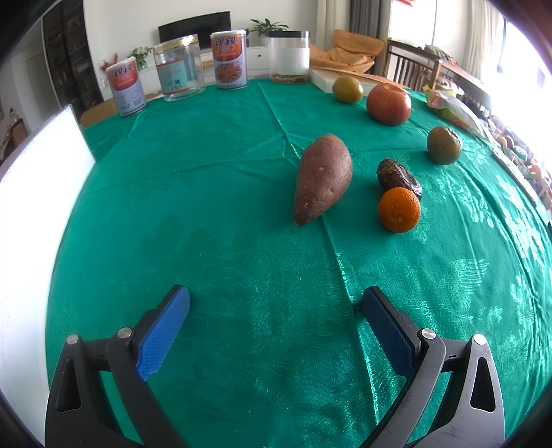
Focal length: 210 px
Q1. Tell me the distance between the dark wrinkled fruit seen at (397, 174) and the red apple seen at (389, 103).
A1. 159mm.

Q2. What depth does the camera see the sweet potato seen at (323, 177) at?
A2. 127mm.

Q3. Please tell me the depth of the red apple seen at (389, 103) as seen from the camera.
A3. 216mm.

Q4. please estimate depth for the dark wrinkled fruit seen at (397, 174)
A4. 137mm.

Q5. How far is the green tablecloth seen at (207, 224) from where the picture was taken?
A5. 142mm.

